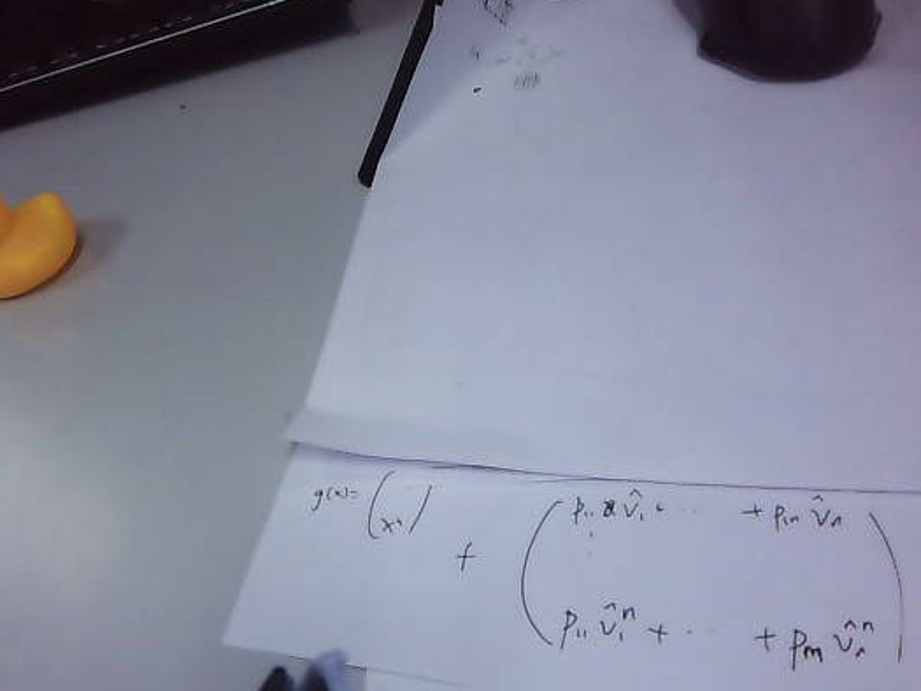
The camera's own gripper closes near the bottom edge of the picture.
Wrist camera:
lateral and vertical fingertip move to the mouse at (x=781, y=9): Right: 16 centimeters, up: 4 centimeters
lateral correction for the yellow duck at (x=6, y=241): Left
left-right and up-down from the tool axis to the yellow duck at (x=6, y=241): Left: 14 centimeters, down: 4 centimeters
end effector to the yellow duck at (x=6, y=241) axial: 24 centimeters
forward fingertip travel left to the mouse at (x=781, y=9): 28 centimeters
